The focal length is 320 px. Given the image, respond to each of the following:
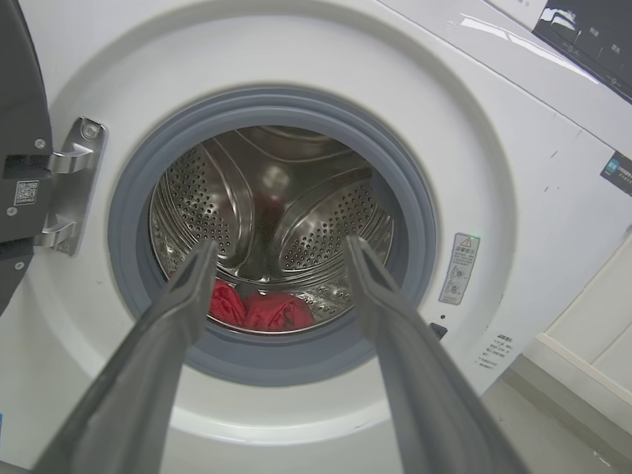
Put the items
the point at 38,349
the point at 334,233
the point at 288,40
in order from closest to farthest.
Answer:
the point at 288,40
the point at 38,349
the point at 334,233

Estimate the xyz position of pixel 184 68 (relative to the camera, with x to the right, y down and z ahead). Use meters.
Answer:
(-0.111, -0.143, 0.262)

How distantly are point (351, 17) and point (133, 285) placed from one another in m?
0.330

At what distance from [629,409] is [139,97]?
2.271 meters

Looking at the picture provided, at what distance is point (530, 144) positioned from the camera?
298 millimetres

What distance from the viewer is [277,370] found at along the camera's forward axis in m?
0.402

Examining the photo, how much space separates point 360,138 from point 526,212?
174mm

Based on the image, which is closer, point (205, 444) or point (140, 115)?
point (140, 115)

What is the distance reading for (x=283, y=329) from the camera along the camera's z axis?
0.537 meters

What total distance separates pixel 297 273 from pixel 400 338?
725 millimetres

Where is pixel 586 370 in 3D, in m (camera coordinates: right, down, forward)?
(1.292, 0.642, 1.644)

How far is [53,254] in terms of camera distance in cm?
31.4

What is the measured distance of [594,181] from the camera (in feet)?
1.041

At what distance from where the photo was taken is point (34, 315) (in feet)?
1.050

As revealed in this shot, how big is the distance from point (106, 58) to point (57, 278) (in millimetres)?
235

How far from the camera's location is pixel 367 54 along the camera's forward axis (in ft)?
0.884

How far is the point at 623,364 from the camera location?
1685 millimetres

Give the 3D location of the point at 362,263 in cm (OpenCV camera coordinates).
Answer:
(1.3, 0.8, 9.8)

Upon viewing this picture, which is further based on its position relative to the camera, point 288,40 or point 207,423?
point 207,423

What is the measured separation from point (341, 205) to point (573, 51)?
49.7cm

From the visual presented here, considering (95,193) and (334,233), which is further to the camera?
(334,233)

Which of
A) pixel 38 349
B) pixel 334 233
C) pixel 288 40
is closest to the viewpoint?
pixel 288 40

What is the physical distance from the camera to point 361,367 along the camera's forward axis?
413mm
